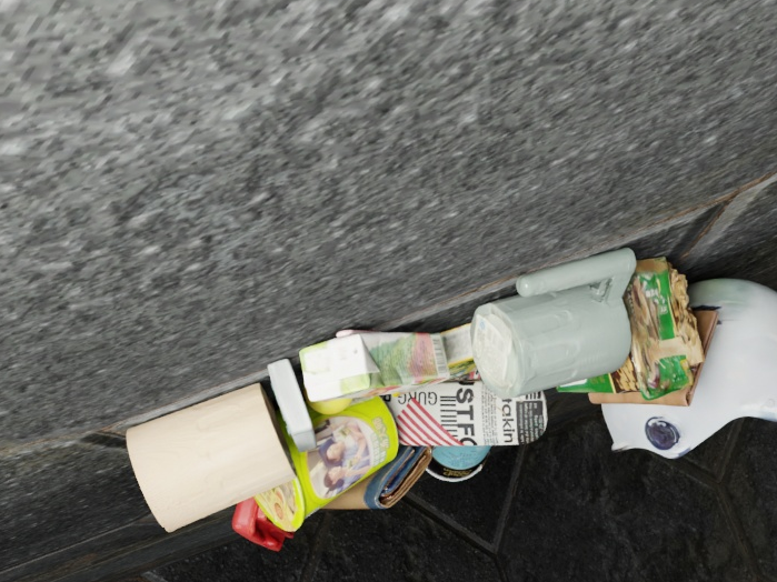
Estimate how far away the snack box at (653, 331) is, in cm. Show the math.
Edge pixels: (651, 258), (651, 404)
Physical size ≈ 13.1 cm
Size in the image = 404 - 258 = 146 px
Focal length ≈ 1020 px
Depth = focal length · physical size / size in the image = 1020 · 13.1 / 146 = 91.5 cm
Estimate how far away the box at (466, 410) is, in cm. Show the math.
Edge pixels: (392, 415), (547, 413)
Physical size ≈ 14.9 cm
Size in the image = √((547 - 392)² + (415 - 413)²) = 155 px
Depth = focal length · physical size / size in the image = 1020 · 14.9 / 155 = 98.1 cm
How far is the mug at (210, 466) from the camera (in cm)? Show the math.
Edge pixels: (136, 479), (277, 429)
Physical size ≈ 11.6 cm
Size in the image = √((277 - 136)² + (479 - 429)²) = 150 px
Depth = focal length · physical size / size in the image = 1020 · 11.6 / 150 = 78.9 cm
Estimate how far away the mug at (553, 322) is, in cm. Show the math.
Edge pixels: (471, 350), (626, 309)
Physical size ≈ 12.6 cm
Size in the image = √((626 - 471)² + (350 - 309)²) = 160 px
Depth = focal length · physical size / size in the image = 1020 · 12.6 / 160 = 80.3 cm
